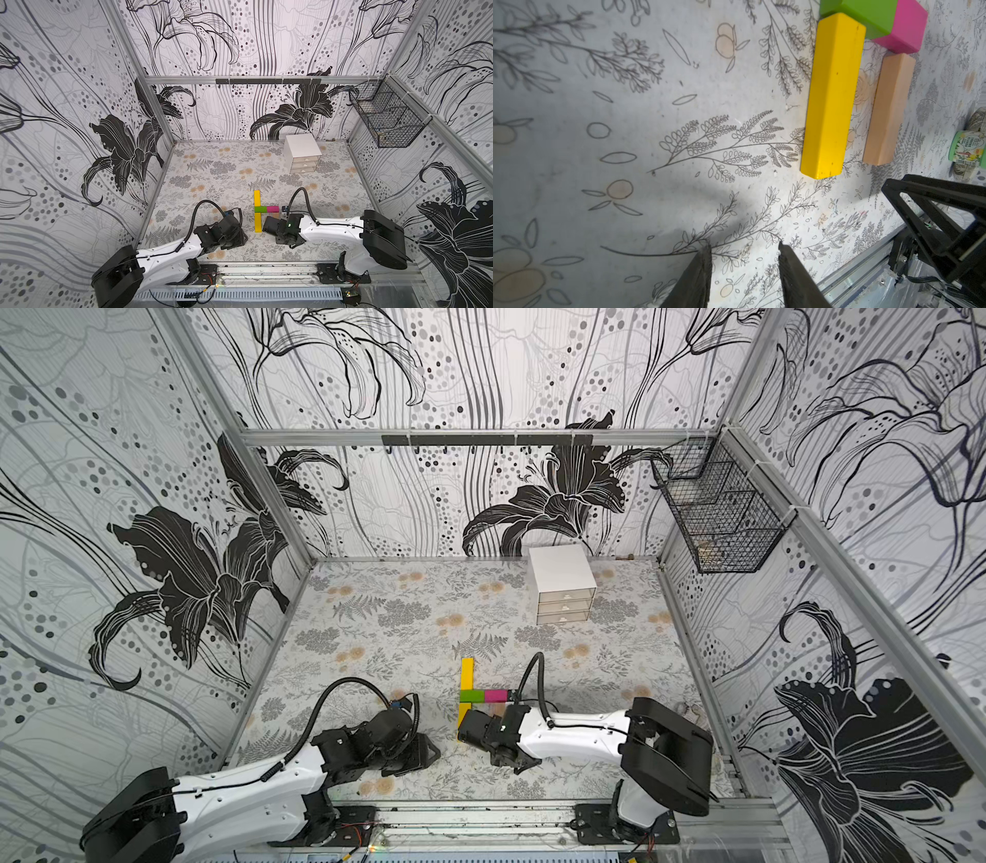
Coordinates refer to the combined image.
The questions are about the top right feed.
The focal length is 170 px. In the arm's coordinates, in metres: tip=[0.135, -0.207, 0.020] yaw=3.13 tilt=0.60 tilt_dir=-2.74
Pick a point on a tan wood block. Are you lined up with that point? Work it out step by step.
Tan wood block: pixel (888, 109)
Spot straight below the gripper: (729, 237)
Offset right in the picture ≈ 0.152 m
Offset up in the picture ≈ 0.070 m
Picture right, in the arm's axes = (cos(yaw), sin(yaw)) = (cos(3.13), sin(3.13)) = (-1.000, 0.012)
Picture up, in the arm's axes = (-sin(yaw), cos(yaw)) = (-0.012, -1.000)
Move = offset right × picture right + offset up × picture up = 0.152 × (-1.000, 0.012) + 0.070 × (-0.012, -1.000) = (-0.153, -0.068) m
Target = tip + move = (0.135, -0.207) + (-0.153, -0.068) = (-0.018, -0.275) m
Distance to move = √((-0.153)² + (-0.068)²) = 0.167 m
Lined up (within 0.02 m)? 0.167 ≥ 0.02, so no
